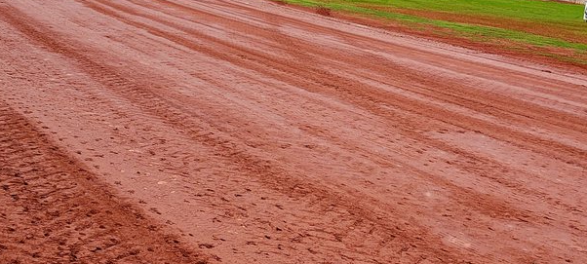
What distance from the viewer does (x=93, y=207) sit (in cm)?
564

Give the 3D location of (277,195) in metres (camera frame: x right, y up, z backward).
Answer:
(-0.13, -0.54, -6.23)

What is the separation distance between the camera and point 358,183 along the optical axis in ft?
21.9

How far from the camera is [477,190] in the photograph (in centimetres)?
674

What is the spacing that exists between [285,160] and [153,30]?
870 cm

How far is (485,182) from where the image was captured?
276 inches

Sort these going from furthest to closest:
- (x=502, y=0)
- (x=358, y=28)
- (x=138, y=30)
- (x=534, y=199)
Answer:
(x=502, y=0), (x=358, y=28), (x=138, y=30), (x=534, y=199)

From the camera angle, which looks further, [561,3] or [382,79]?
[561,3]

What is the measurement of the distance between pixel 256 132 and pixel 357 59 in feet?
21.5

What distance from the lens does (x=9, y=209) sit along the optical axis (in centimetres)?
551

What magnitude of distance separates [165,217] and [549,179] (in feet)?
13.0

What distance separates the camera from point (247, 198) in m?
6.11

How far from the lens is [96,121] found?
26.4 feet

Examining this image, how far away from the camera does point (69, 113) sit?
8259 mm

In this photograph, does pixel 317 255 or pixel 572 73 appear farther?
pixel 572 73

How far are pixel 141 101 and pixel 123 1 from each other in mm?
12022

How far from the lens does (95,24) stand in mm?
15164

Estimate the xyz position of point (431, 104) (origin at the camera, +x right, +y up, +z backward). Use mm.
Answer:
(2018, 399, -10479)

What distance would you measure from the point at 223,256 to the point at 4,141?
3.20 metres

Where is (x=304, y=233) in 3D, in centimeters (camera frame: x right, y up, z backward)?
(9, -76, -547)

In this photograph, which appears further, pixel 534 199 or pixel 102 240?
pixel 534 199

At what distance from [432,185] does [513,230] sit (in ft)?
3.60

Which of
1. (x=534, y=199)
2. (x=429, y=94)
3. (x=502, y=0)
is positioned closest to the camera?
(x=534, y=199)
